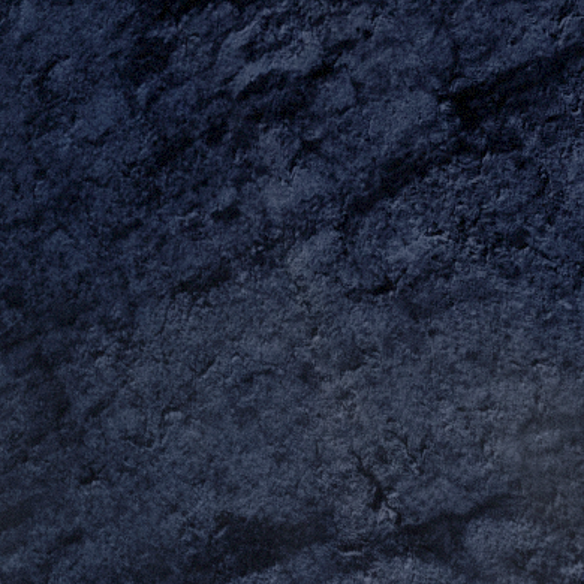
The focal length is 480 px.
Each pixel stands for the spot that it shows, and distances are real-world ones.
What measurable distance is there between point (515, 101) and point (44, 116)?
170 centimetres

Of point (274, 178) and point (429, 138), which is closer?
point (429, 138)

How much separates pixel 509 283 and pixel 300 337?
64cm

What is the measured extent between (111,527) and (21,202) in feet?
4.06

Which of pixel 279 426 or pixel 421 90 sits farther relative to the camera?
pixel 279 426

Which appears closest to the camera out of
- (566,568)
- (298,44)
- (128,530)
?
(566,568)

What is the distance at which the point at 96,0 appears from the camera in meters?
1.73

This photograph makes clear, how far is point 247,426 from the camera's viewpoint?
5.28 feet

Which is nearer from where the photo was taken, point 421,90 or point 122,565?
point 421,90

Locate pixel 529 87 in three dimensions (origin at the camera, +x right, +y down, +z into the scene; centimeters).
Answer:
(68, -59, 129)

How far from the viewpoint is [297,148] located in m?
1.51

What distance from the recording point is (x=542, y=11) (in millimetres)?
1266

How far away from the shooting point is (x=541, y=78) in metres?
1.28

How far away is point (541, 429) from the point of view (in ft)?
4.40

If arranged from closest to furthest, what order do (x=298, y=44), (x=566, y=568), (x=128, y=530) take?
(x=566, y=568) < (x=298, y=44) < (x=128, y=530)

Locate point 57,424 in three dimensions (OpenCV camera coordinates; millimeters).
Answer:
(-854, 470, 1844)

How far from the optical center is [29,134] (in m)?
1.85

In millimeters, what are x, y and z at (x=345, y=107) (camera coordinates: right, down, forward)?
(169, -590, 1455)

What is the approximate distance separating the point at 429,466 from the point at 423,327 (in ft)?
1.30

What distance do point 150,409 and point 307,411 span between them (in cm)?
56

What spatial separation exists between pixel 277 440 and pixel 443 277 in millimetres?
726

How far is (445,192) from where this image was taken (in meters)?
1.38

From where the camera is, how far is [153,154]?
1677 millimetres
